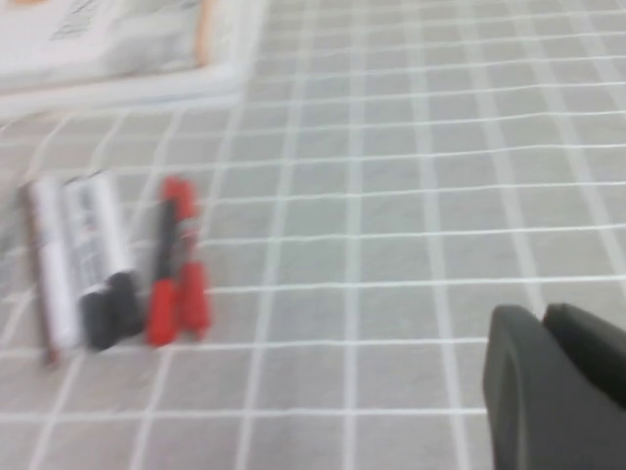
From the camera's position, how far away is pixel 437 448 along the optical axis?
25.6 cm

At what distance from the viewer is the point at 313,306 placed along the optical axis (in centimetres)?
32.0

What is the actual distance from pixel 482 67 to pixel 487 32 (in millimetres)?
57

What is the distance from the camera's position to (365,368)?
0.289 m

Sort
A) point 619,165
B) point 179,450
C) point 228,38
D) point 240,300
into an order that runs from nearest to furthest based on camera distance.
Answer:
point 179,450, point 240,300, point 619,165, point 228,38

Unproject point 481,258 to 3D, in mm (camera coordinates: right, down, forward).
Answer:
(99, 10, 332)

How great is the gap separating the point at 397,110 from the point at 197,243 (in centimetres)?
19.0

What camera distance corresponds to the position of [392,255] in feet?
1.121

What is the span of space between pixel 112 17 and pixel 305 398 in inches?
16.03

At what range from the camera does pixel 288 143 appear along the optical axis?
43.1cm

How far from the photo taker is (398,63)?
496 millimetres

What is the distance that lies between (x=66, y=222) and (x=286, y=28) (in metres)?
0.296

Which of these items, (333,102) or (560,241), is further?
(333,102)

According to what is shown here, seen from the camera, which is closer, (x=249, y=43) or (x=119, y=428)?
(x=119, y=428)

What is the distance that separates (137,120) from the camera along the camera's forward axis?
1.552 ft

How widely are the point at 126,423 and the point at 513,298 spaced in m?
0.203

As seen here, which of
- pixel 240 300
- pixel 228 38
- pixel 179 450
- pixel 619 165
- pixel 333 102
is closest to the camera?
pixel 179 450

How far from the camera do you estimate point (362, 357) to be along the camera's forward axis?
0.294m

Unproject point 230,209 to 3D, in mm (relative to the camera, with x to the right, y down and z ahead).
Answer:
(-49, -21, 385)

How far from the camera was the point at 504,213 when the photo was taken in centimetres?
35.6

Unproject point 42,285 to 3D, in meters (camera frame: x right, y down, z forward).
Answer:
(-0.152, 0.025, 0.344)

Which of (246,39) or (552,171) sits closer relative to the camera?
(552,171)

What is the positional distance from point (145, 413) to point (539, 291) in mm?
209
